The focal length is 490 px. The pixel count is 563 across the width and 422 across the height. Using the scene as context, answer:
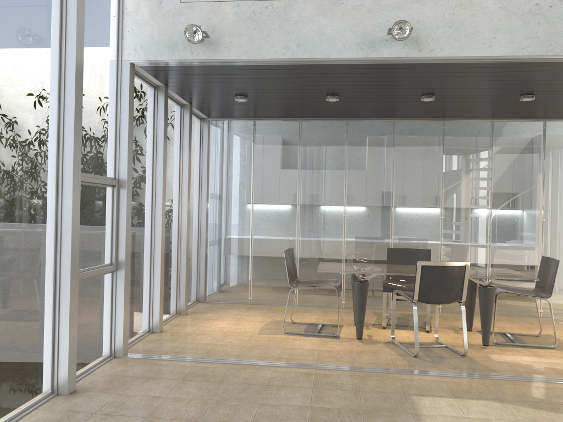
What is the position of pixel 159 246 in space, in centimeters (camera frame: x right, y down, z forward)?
(-134, 39, 533)

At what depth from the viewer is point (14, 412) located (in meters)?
3.11

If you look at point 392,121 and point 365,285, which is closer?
point 365,285

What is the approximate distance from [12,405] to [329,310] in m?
4.40

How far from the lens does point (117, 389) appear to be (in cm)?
365

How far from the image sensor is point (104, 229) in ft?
14.0

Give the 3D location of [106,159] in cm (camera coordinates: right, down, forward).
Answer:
(-153, -45, 427)

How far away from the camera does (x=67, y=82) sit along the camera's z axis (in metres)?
3.52

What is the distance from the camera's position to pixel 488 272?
5.34m

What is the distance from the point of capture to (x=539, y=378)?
161 inches

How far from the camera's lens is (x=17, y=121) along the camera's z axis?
10.1 feet

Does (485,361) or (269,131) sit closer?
(485,361)

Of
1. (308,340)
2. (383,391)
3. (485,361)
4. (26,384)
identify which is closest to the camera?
(26,384)

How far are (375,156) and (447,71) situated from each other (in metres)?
2.45

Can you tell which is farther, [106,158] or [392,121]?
[392,121]

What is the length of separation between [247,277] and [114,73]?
3.61 metres

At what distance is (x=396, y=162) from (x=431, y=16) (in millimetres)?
2942

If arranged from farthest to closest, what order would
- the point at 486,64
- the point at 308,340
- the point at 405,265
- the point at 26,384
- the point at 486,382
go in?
the point at 405,265, the point at 308,340, the point at 486,64, the point at 486,382, the point at 26,384

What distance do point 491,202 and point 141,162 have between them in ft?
15.4

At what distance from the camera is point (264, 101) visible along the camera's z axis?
19.6ft

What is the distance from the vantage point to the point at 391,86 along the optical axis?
16.7ft

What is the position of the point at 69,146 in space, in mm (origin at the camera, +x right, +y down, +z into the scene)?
(-1533, -466, 3517)

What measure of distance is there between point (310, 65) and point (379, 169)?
282cm
